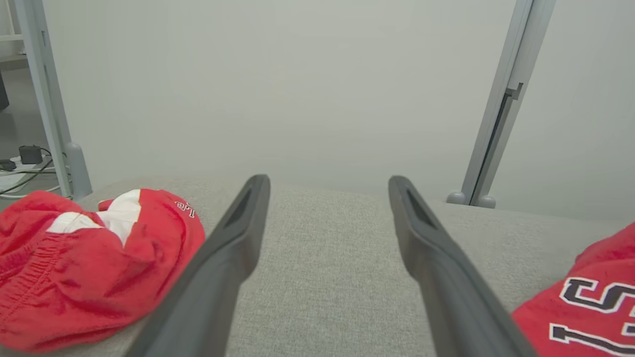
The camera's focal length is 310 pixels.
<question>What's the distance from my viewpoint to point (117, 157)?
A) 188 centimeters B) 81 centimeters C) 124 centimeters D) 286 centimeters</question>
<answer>B</answer>
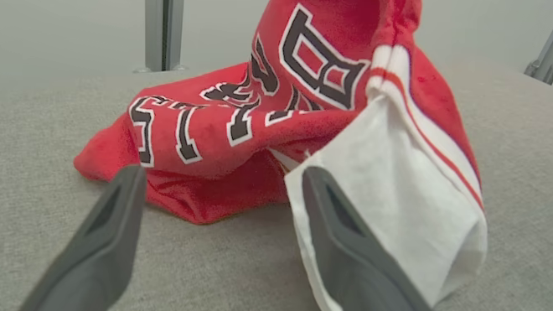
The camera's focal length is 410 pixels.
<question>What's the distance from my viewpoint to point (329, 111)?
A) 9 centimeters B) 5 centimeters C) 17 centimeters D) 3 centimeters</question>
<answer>C</answer>
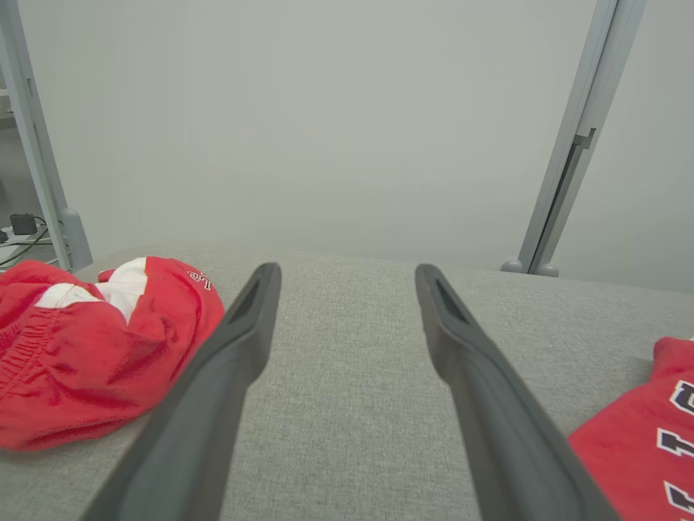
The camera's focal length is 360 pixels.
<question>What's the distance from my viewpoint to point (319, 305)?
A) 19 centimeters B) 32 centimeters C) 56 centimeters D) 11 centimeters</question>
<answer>B</answer>
